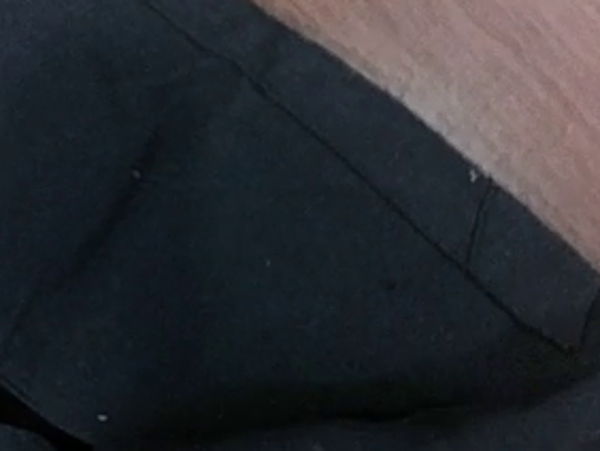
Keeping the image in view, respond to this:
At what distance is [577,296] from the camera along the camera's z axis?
14.8cm

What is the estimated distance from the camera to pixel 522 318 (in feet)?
0.477

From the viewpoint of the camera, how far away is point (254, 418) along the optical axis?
133mm

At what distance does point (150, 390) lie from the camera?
13.0 cm

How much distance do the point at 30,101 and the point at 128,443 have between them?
70 mm

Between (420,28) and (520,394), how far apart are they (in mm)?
81

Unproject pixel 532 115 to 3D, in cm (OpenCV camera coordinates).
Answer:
(5.3, -2.5, 15.7)

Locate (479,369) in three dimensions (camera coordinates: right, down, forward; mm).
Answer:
(37, 29, 142)

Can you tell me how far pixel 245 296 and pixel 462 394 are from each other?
0.158 feet

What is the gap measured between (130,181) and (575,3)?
0.357 ft

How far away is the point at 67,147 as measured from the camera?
0.445 ft

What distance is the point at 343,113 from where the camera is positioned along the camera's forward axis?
0.468 feet

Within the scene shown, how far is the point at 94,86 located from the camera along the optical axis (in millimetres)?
136

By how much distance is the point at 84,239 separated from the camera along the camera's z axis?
5.24 inches

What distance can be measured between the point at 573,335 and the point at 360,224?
0.053 m

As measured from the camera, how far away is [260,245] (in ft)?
0.450

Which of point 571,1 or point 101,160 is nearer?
point 101,160

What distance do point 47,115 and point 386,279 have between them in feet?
0.243

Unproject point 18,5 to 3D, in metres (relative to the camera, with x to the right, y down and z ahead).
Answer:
(-0.057, -0.046, 0.135)

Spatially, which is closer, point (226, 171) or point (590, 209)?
point (226, 171)
